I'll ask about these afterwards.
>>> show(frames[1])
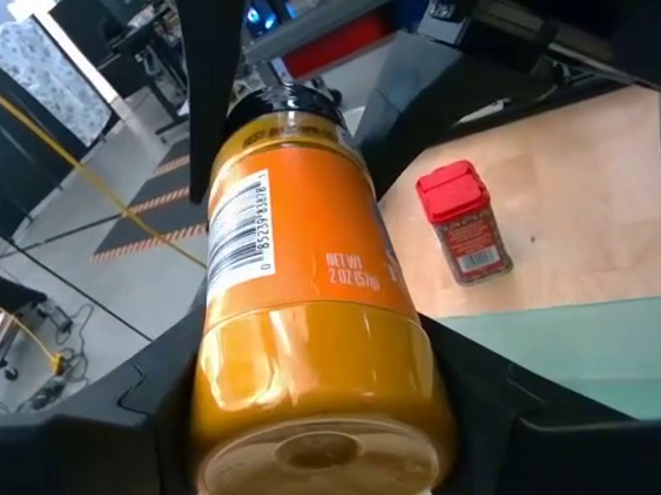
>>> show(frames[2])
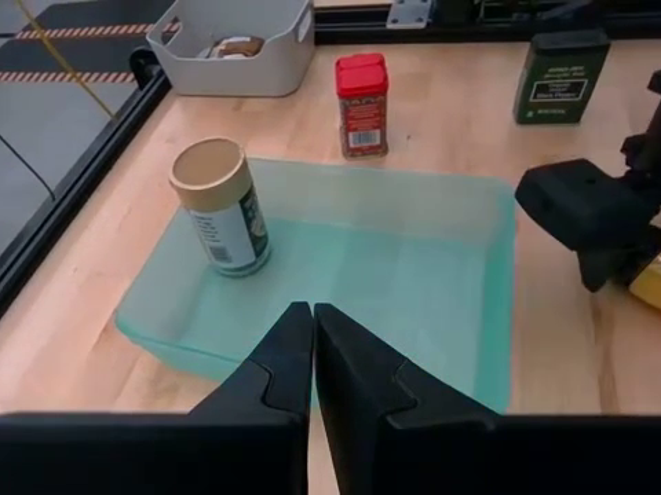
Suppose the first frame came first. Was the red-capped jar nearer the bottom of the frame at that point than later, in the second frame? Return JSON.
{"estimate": "yes"}
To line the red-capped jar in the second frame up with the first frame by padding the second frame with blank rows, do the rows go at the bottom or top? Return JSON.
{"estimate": "top"}
